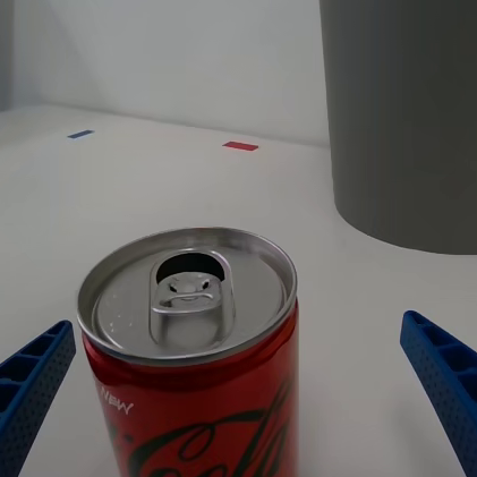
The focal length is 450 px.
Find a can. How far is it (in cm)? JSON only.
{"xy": [195, 392], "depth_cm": 8.7}
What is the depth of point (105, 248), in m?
0.33
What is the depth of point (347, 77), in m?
0.29
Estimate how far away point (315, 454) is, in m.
0.17
